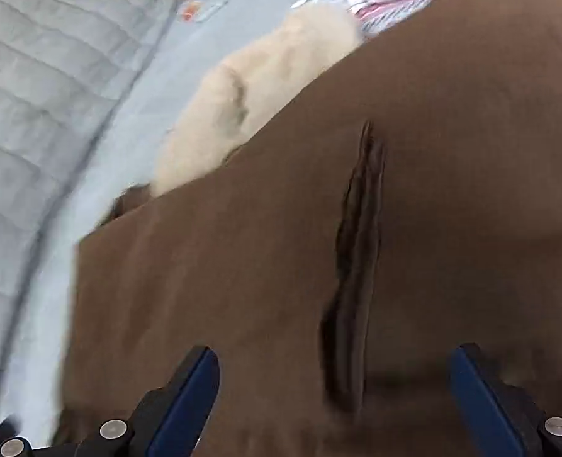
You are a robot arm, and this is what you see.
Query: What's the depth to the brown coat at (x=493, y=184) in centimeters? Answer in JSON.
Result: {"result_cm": 15.2}
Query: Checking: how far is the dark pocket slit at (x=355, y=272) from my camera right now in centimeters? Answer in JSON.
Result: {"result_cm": 18.0}
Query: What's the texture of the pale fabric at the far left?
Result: quilted, with stitched lines
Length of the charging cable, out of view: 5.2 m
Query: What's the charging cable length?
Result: 5.2 m
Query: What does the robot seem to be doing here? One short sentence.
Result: It seems to be handling or folding a brown cloth item.
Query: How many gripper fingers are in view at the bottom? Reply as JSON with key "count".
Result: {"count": 2}
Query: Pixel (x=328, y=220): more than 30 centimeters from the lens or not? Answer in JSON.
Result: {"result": false}
